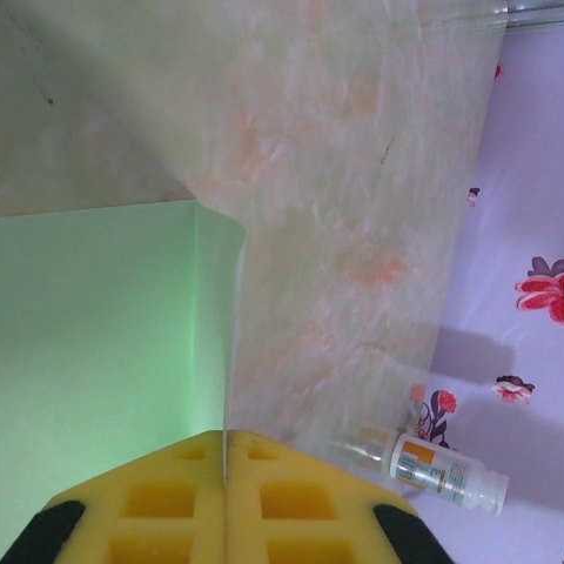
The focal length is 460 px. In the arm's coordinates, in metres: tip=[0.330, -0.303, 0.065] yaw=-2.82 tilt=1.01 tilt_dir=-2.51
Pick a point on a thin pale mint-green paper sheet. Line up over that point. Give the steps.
Thin pale mint-green paper sheet: pixel (28, 353)
Where the gripper would land: (73, 367)
Offset right in the image ≈ -0.012 m
Offset up in the image ≈ 0.008 m
Image right, in the arm's axes = (cos(yaw), sin(yaw)) = (cos(-2.82), sin(-2.82)) = (-0.949, -0.316)
Image up, in the arm's axes = (-sin(yaw), cos(yaw)) = (0.316, -0.949)
Move = offset right * image right + offset up * image up = -0.012 * (-0.949, -0.316) + 0.008 * (0.316, -0.949) = (0.014, -0.004) m
Goal = tip + move = (0.330, -0.303) + (0.014, -0.004) = (0.344, -0.307) m
Length of the move = sqrt(0.014^2 + (-0.004)^2) = 0.015 m
Lined up before moving (within 0.02 m)? 0.015 < 0.02, so yes
